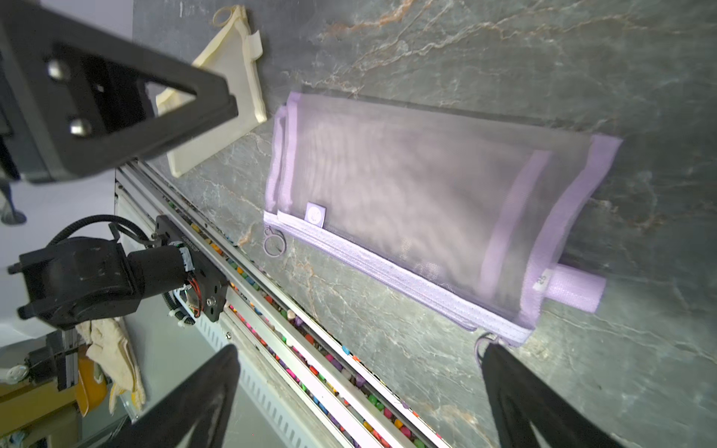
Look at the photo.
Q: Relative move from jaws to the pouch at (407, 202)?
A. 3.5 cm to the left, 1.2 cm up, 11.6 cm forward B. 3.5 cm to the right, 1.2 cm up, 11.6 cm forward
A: B. 3.5 cm to the right, 1.2 cm up, 11.6 cm forward
